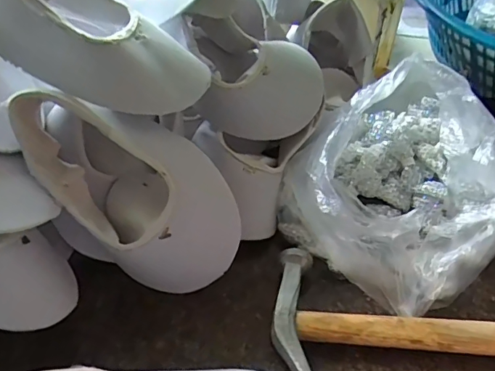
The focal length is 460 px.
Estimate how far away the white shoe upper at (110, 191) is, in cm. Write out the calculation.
Endpoints: (7, 113), (241, 233)
True size ≈ 20.6 cm
Apparent size = √((241 − 7)² + (233 − 113)²) = 263 px
Distance = focal length × true size ÷ apparent size = 460 × 20.6 ÷ 263 = 36.0 cm
